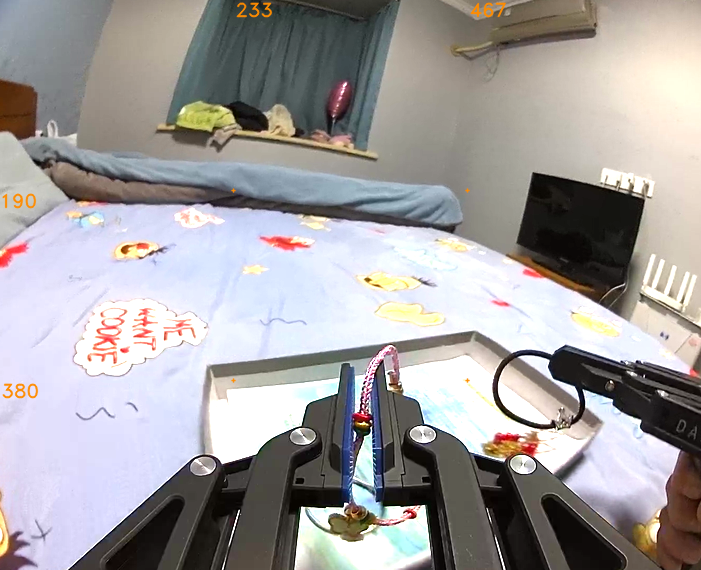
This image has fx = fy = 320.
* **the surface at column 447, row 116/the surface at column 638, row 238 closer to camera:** The surface at column 638, row 238
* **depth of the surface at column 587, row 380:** 13 centimeters
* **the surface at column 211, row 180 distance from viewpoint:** 97 centimeters
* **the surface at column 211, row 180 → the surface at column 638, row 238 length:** 181 centimeters
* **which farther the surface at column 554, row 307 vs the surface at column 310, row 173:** The surface at column 310, row 173
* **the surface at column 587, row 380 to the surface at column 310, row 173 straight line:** 117 centimeters
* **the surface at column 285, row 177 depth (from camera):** 110 centimeters
